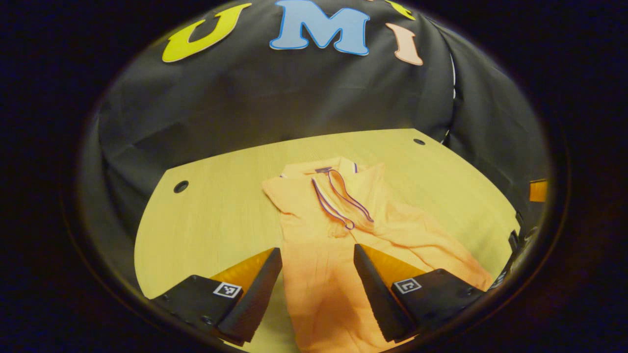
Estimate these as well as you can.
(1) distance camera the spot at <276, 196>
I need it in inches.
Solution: 11.6 inches, roughly.
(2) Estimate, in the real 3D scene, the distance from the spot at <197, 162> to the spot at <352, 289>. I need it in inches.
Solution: That's roughly 23.7 inches.
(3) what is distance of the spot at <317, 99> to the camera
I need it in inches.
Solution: That's 18.6 inches.
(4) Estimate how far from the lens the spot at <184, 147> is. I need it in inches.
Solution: Somewhere near 16.1 inches.
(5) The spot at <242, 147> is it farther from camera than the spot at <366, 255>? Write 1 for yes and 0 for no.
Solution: 1
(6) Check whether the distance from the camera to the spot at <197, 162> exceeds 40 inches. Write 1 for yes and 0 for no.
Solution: 0
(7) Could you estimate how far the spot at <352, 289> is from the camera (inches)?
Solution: Roughly 5.9 inches.
